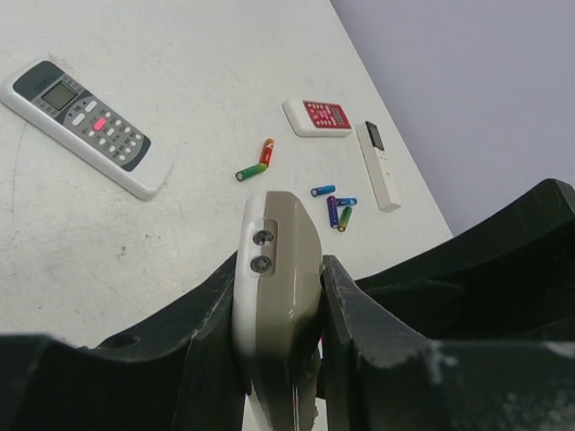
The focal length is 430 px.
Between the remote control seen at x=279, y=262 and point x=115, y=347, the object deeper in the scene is the remote control seen at x=279, y=262.
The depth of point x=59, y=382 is 4 cm.
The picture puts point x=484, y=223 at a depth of 17 cm.
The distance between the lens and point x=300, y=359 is 11 cm.
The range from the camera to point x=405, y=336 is 8 cm.
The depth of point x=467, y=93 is 76 cm.
